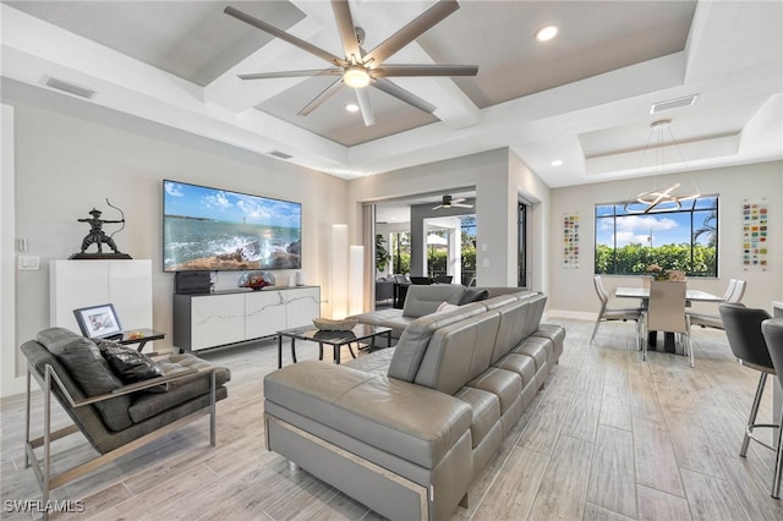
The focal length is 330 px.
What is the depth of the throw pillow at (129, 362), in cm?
185.7
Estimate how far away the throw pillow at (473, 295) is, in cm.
391.0
